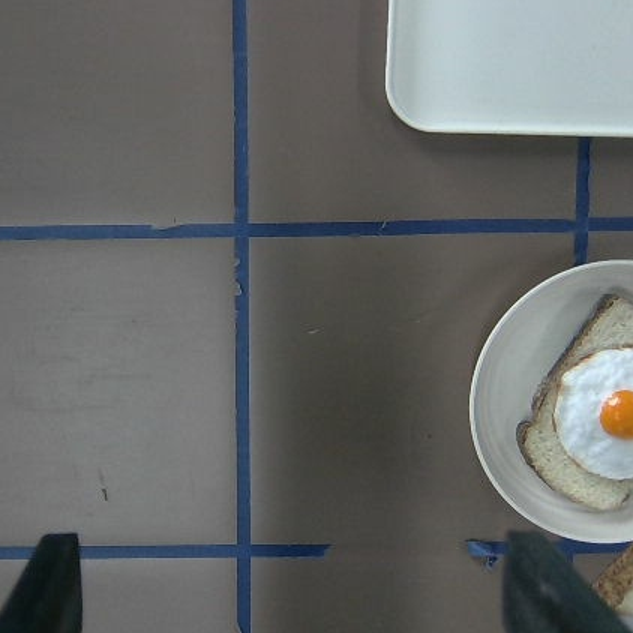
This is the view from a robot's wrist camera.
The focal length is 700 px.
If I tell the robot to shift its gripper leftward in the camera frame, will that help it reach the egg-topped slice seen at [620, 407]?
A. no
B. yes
A

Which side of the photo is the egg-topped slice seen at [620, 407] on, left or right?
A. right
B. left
A

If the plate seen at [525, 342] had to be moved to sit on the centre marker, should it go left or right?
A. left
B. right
A

